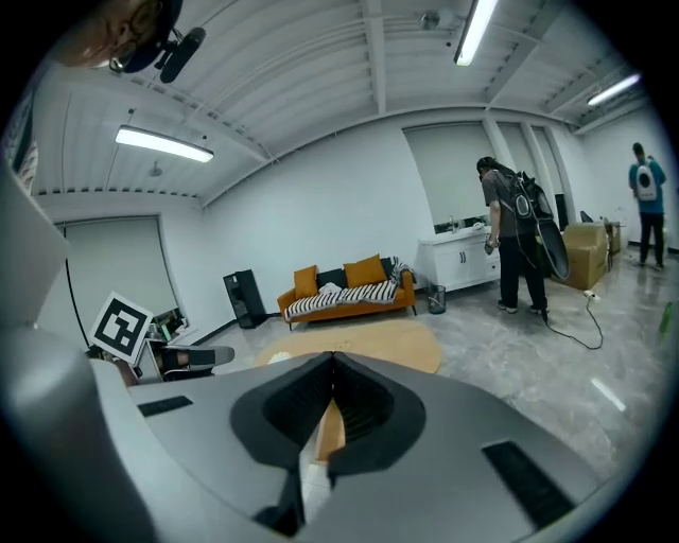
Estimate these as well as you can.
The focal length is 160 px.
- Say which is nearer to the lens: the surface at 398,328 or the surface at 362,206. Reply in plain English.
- The surface at 398,328 is closer to the camera.
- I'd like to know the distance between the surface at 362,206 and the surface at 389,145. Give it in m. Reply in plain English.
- I get 1.01 meters.
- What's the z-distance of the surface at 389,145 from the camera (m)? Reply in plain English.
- Around 1.88 meters.
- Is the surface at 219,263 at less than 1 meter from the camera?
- no
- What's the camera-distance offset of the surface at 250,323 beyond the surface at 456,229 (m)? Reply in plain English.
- 0.72 meters.
